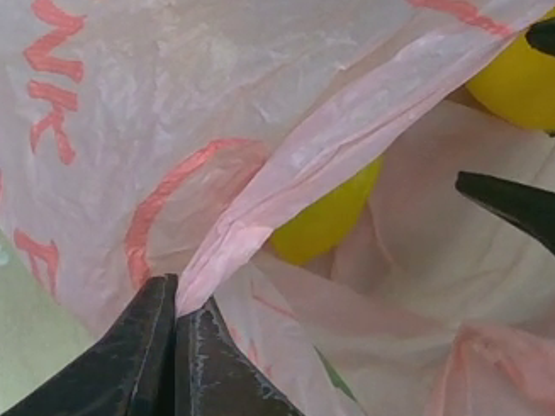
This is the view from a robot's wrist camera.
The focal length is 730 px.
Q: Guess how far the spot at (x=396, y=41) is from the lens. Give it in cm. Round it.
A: 13
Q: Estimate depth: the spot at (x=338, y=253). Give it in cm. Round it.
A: 30
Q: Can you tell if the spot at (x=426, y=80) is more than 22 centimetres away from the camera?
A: no
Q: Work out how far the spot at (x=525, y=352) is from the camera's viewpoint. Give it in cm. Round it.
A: 21
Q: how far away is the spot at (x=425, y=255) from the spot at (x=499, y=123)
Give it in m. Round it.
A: 0.06
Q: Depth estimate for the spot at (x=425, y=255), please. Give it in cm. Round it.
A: 31
